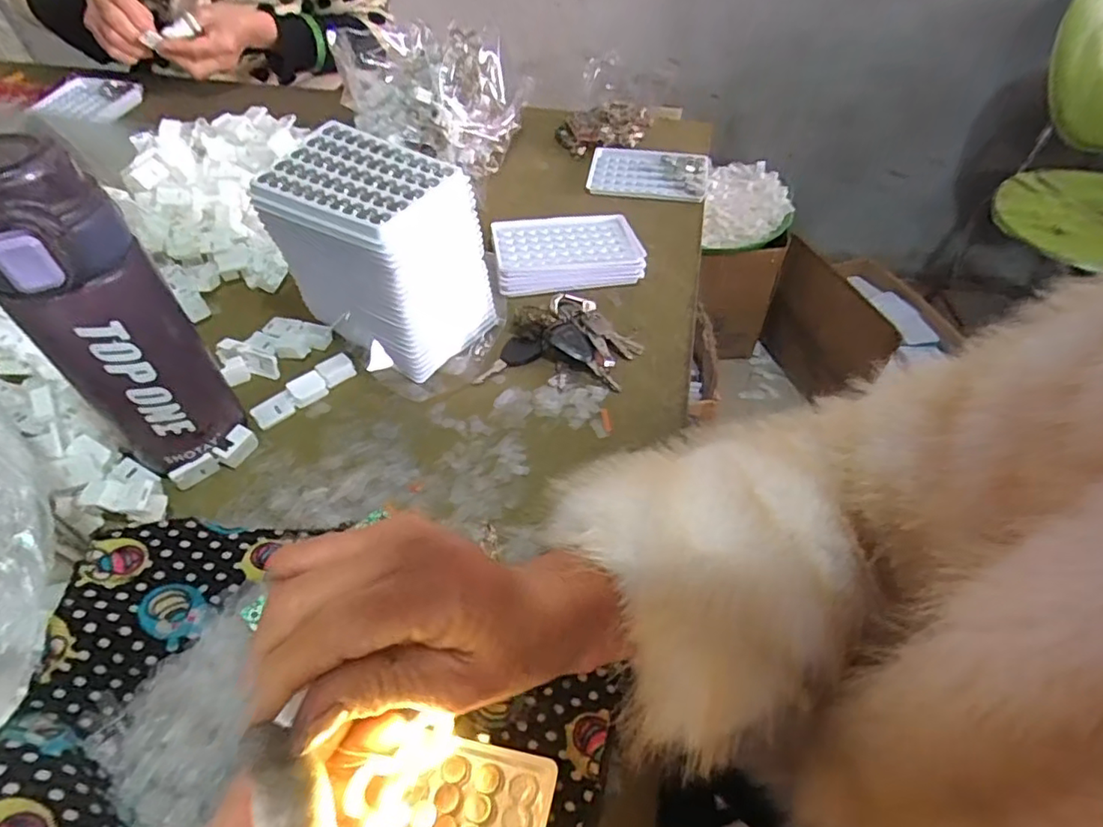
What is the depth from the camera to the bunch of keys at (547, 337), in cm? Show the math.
Edges: (472, 382), (642, 347)
Actual size across the line of sight ≈ 13.7 cm
Size in pixels = √((642 - 472)² + (382 - 347)²) = 174 px
Focal length ≈ 580 px
Depth = focal length · actual size / size in pixels = 580 · 13.7 / 174 = 45.7 cm
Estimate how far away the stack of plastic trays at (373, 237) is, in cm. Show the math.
Edges: (306, 138), (468, 346)
Actual size across the line of sight ≈ 20.1 cm
Size in pixels = √((468 - 306)² + (346 - 138)²) = 264 px
Depth = focal length · actual size / size in pixels = 580 · 20.1 / 264 = 44.2 cm
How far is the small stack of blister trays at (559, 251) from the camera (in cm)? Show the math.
Edges: (496, 266), (645, 250)
Actual size across the line of sight ≈ 13.9 cm
Size in pixels = √((645 - 496)² + (266 - 250)²) = 150 px
Depth = focal length · actual size / size in pixels = 580 · 13.9 / 150 = 53.7 cm
